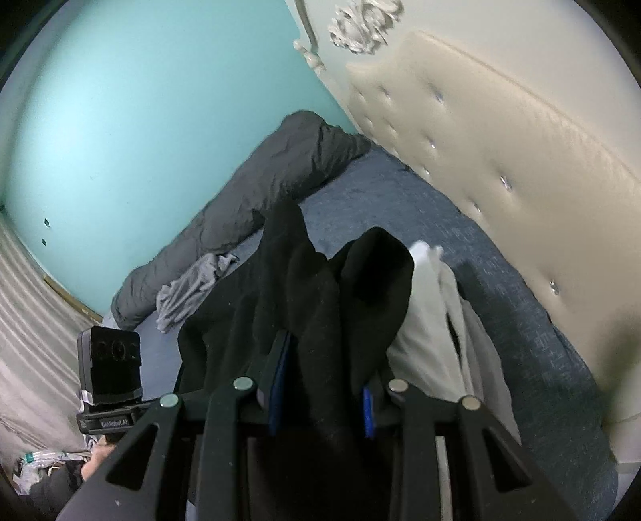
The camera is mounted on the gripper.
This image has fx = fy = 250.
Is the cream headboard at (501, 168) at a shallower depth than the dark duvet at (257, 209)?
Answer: yes
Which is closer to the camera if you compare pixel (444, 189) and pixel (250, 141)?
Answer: pixel (444, 189)
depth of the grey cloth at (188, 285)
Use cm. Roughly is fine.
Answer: 98
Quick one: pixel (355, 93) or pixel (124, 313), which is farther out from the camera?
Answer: pixel (124, 313)
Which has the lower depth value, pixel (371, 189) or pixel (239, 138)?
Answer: pixel (371, 189)
